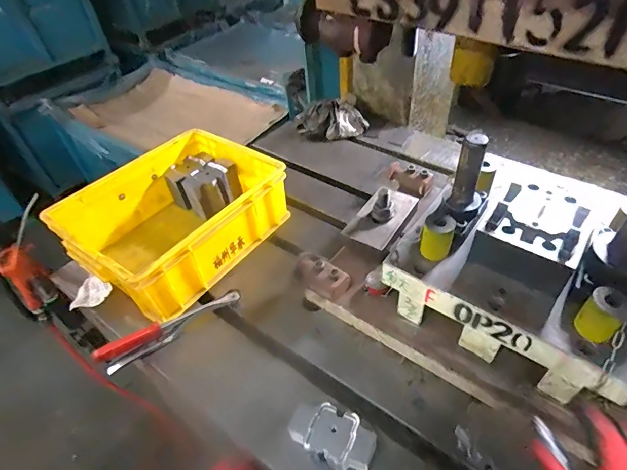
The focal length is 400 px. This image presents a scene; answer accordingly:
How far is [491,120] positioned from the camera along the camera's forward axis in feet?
5.47

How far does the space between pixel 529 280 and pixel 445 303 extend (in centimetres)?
11.0

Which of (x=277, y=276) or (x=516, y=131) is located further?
(x=516, y=131)

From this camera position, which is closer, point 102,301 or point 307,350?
point 307,350

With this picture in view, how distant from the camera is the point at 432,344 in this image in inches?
22.31

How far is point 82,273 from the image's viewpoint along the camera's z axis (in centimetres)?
84.0

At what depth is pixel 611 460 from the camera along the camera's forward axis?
0.947 feet

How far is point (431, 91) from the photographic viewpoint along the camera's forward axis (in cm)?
114.1

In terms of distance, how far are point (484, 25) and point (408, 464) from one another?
1.590ft

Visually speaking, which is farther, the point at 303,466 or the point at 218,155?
the point at 218,155

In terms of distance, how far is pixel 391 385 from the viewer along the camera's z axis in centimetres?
56.3

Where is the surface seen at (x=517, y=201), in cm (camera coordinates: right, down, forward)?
(28.5, -4.6, 53.1)

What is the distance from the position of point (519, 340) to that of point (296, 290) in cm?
35.5

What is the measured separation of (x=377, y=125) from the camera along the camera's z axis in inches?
42.00

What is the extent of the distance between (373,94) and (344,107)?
143 millimetres

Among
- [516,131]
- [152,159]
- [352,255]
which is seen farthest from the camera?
[516,131]

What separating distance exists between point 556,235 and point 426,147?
1.873ft

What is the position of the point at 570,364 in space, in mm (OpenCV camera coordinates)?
(311, 156, 454)

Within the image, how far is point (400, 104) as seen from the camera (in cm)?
108.0

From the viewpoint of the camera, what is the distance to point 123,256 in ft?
2.89

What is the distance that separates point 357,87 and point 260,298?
752 mm

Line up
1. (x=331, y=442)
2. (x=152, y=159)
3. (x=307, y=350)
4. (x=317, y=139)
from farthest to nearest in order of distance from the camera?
(x=317, y=139), (x=152, y=159), (x=307, y=350), (x=331, y=442)

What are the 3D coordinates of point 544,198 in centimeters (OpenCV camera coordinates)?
(32.8, -5.2, 53.8)
